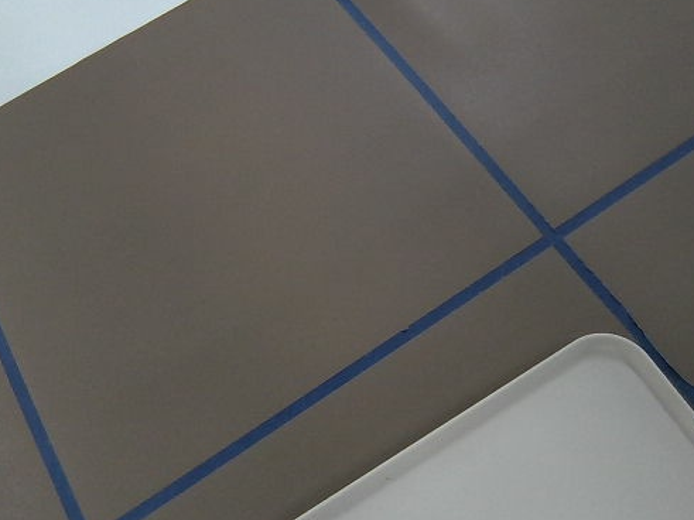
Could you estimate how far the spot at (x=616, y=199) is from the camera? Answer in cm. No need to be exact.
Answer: About 50 cm.
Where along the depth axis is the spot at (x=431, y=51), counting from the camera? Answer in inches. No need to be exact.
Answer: About 23 in.
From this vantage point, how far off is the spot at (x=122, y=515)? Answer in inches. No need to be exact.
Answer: About 18 in.
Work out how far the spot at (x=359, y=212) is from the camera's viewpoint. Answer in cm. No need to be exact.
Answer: About 53 cm.
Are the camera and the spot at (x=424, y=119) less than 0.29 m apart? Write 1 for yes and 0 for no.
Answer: 0
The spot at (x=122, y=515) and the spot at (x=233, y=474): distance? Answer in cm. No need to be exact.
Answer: About 8 cm.
